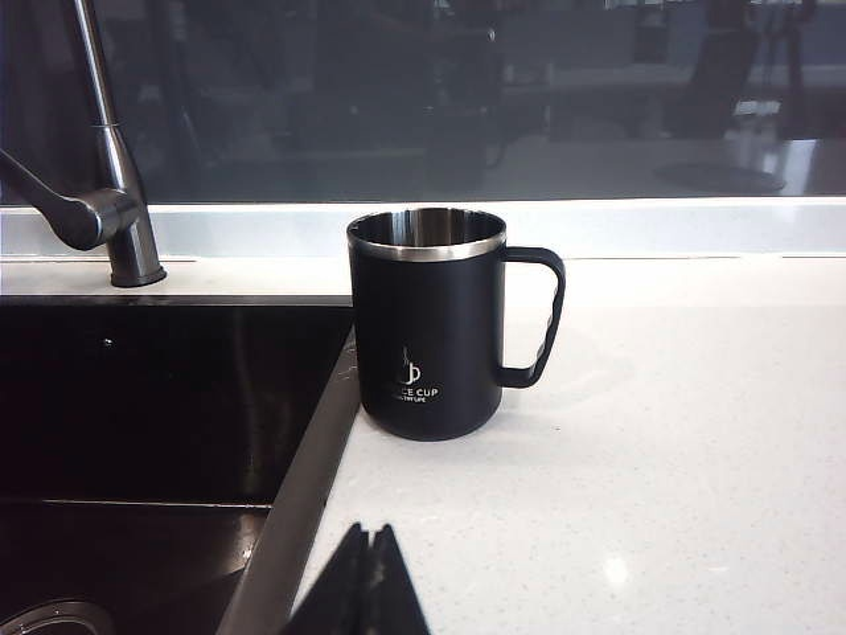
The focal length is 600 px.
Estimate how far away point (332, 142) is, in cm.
59.7
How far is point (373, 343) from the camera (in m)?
0.310
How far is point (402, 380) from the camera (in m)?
0.306
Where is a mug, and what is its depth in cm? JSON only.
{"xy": [427, 267], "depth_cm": 28.2}
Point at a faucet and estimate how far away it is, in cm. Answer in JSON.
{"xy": [110, 214], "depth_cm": 50.4}
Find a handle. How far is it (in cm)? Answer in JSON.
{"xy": [512, 377], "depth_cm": 33.0}
